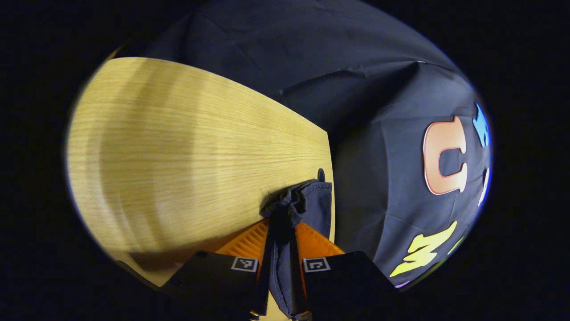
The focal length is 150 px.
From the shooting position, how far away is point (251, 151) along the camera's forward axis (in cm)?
13.6

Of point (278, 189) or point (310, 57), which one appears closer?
point (278, 189)

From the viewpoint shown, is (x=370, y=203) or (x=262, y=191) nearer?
(x=262, y=191)

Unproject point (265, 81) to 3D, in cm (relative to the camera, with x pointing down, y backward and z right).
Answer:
(-33.1, -43.3, -6.8)

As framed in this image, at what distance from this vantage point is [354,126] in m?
0.385

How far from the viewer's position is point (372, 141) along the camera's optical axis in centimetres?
35.7

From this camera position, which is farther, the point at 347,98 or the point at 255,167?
the point at 347,98

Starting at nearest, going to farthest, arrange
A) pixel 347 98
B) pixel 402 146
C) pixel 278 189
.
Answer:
pixel 278 189
pixel 402 146
pixel 347 98

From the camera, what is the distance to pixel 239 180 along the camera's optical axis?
0.395 ft

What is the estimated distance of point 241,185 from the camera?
4.75 inches

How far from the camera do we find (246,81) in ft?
1.421

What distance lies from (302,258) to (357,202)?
382mm

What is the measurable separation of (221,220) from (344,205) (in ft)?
1.337

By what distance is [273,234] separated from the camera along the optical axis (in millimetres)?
112

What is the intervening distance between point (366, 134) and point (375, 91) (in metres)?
0.177

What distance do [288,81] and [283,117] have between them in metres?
0.343

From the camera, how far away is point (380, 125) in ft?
1.112

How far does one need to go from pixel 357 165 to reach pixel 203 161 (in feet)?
1.322

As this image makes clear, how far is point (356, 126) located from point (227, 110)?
0.386 metres

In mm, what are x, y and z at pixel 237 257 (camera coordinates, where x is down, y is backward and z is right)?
(64, -63, -28)

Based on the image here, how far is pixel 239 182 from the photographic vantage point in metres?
0.120

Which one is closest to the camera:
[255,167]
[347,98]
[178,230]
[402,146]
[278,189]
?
[178,230]

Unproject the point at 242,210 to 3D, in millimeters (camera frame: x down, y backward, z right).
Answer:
(48, -118, -37)
